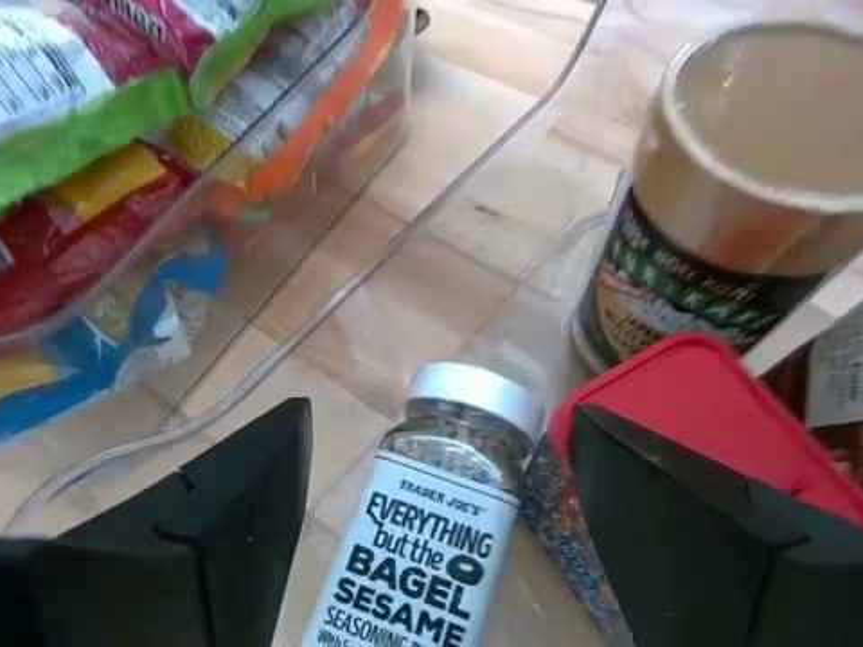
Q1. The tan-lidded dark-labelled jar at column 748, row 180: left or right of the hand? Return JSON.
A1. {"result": "right"}

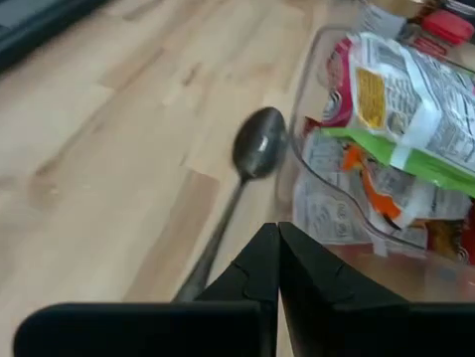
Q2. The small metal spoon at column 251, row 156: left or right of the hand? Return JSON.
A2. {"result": "left"}

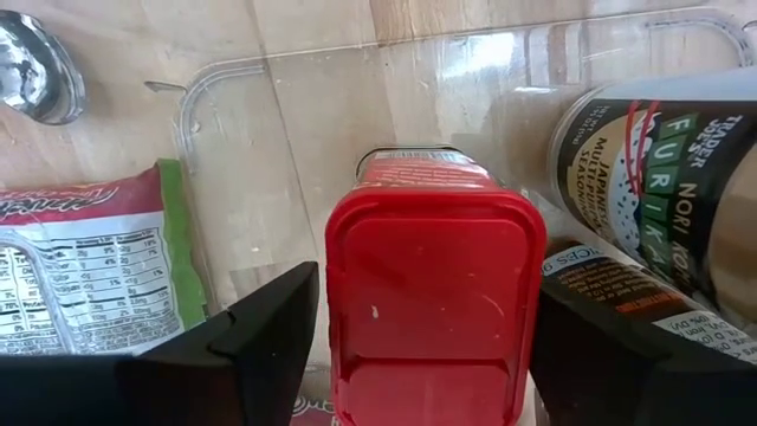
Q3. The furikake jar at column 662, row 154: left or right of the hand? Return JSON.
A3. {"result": "right"}

